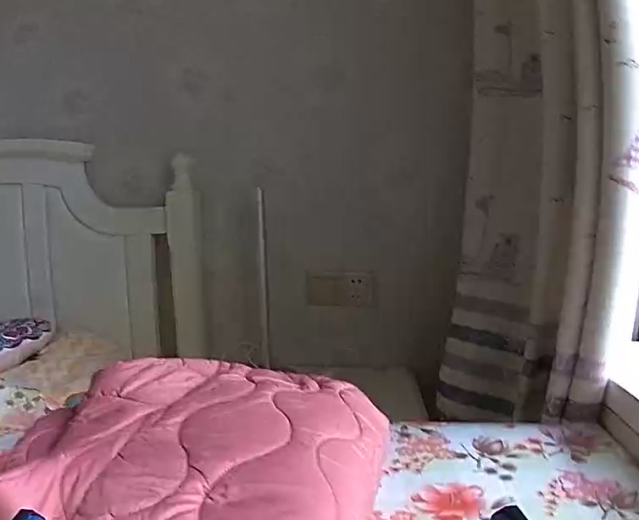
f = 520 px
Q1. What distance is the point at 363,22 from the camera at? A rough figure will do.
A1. The depth is 129 centimetres.

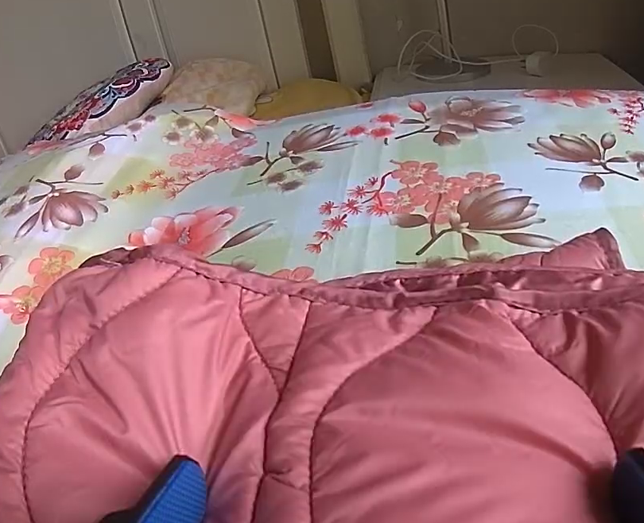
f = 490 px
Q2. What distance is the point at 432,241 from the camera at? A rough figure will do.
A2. The depth is 25 centimetres.

